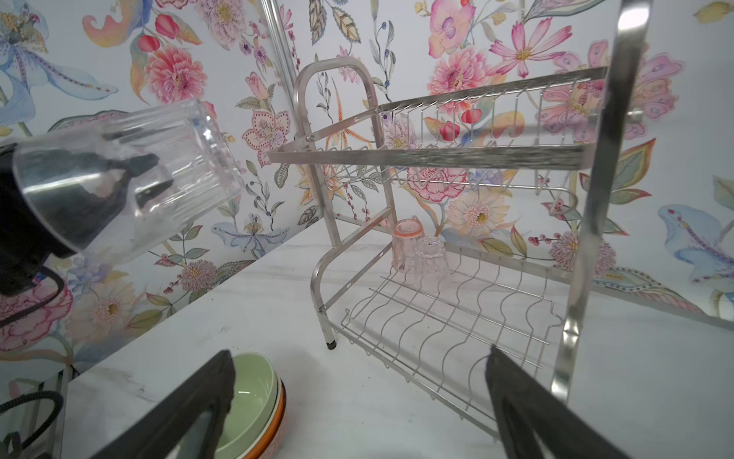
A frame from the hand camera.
Is the orange-rimmed bowl near x=280, y=401 to the right of the dish rack near x=437, y=156 or to the left of it, in the image?
A. left
B. right
A.
From the camera's view, to reach the small pink cup near x=405, y=242, which way must the orange-rimmed bowl near x=280, y=401 travel horizontally?
A. right
B. left
A.
In the image, is the dish rack near x=437, y=156 up or down from the orange-rimmed bowl near x=280, y=401?
A. up
B. down
A.
Using the orange-rimmed bowl near x=280, y=401 as the baseline, is the small pink cup near x=405, y=242 farther from the camera or closer to it?
A. farther
B. closer
A.
When the orange-rimmed bowl near x=280, y=401 is moved to the small pink cup near x=405, y=242, is the motion up or down in the image?
A. down
B. up
B.
Does the orange-rimmed bowl near x=280, y=401 lie closer to the camera than the dish rack near x=437, y=156, or farther from it?
A. closer
B. farther
B.
